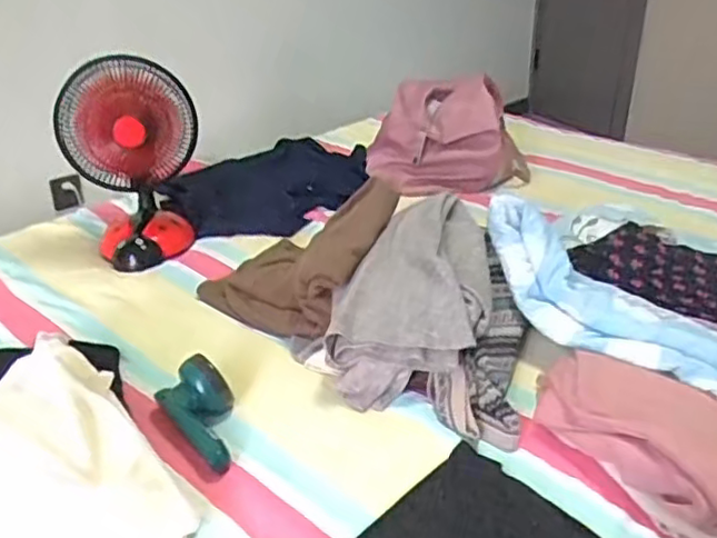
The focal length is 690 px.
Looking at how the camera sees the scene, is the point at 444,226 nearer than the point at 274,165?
Yes

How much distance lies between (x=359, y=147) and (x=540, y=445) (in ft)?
2.915

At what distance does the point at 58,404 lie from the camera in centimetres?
69.4

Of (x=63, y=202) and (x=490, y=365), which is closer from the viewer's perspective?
(x=490, y=365)

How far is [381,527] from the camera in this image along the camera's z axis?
0.679 meters

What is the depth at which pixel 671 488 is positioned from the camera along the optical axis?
2.206 feet

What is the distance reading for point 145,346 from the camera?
936 millimetres

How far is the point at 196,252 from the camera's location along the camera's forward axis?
116.9cm

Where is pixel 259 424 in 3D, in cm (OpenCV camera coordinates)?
(-11.4, 17.9, 79.5)

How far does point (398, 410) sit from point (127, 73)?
65.1 centimetres

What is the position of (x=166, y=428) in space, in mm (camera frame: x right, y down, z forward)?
(-219, 182, 785)

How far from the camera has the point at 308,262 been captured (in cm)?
90.7

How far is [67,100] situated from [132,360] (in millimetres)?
439

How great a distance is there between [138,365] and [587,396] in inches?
22.11

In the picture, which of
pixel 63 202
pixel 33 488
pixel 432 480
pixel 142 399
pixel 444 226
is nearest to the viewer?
pixel 33 488

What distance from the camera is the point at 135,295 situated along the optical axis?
104.4cm

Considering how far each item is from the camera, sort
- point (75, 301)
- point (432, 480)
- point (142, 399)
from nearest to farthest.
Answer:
point (432, 480) < point (142, 399) < point (75, 301)

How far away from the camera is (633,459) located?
0.699 meters

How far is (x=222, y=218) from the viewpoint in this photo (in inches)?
52.10

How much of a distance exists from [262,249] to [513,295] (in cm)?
46.1

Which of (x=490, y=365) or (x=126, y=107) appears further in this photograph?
(x=126, y=107)

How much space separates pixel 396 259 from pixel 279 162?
2.014 feet

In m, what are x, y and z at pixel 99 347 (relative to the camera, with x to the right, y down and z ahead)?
(-0.335, 0.101, 0.892)
